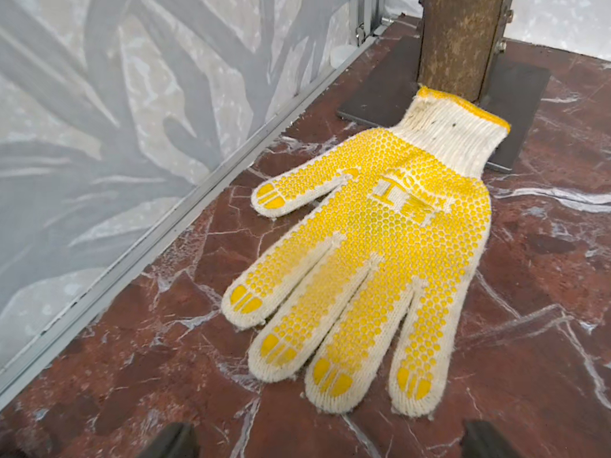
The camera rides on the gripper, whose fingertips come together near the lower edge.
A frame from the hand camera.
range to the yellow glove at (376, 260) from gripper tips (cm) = 14.0
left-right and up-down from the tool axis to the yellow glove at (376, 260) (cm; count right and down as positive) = (3.0, 3.5)
